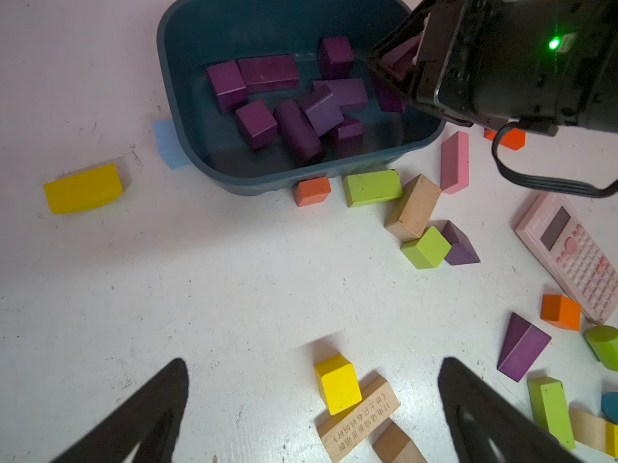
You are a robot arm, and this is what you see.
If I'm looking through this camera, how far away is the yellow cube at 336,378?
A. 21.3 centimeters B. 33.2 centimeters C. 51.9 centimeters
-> A
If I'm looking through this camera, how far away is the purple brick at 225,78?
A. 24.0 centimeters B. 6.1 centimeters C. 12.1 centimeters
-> A
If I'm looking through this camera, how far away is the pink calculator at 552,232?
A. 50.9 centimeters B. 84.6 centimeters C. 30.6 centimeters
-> C
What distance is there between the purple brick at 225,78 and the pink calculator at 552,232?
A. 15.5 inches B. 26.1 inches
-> A
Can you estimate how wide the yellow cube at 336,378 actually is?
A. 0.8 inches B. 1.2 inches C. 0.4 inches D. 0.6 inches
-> B
